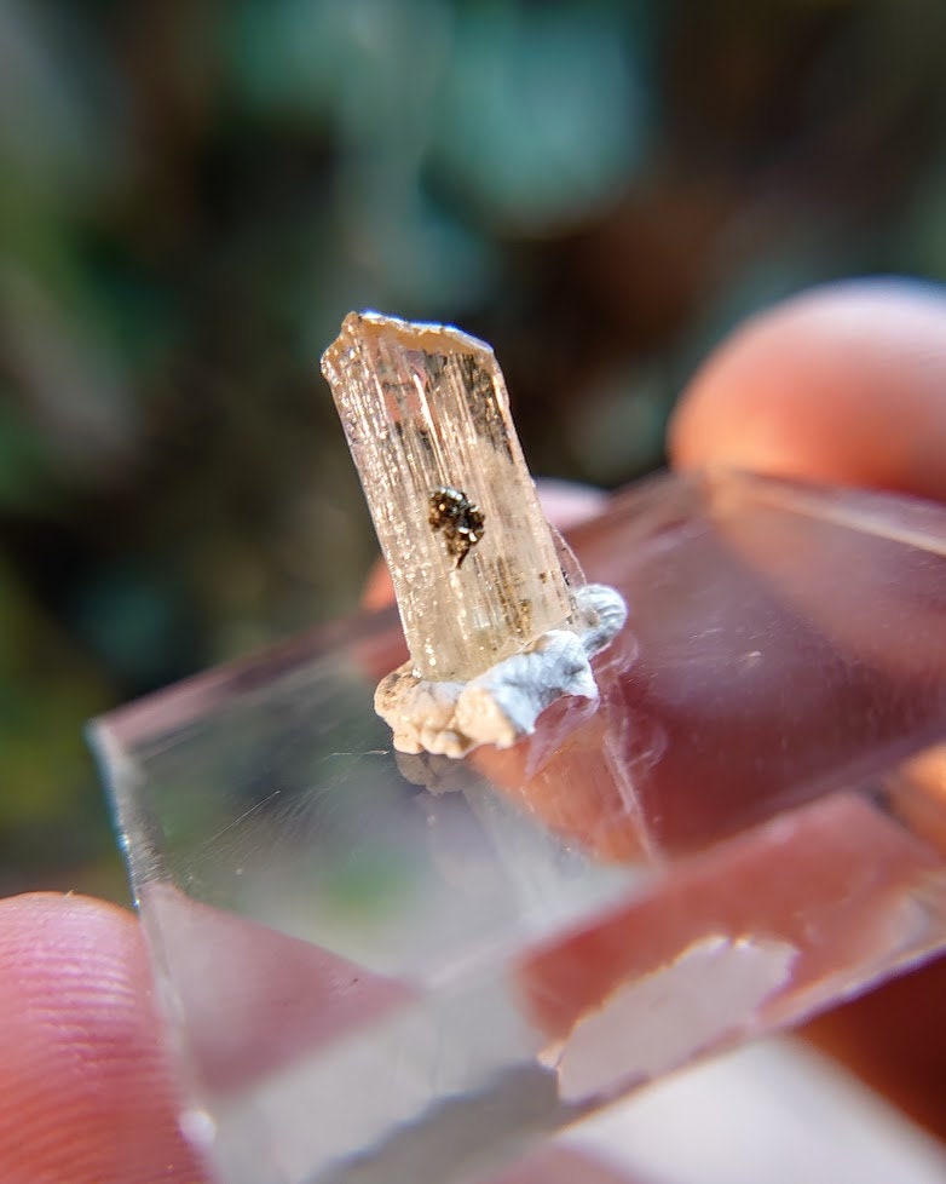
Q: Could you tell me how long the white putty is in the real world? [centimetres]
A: 1.2 cm.
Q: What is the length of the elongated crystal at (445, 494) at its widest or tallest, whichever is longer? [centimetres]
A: 1.7 cm.
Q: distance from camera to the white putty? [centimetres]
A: 7.0 cm.
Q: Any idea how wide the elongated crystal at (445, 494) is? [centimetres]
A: 0.8 cm.
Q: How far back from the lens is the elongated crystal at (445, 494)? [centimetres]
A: 7.5 cm.
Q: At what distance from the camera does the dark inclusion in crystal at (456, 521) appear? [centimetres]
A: 7.5 cm.
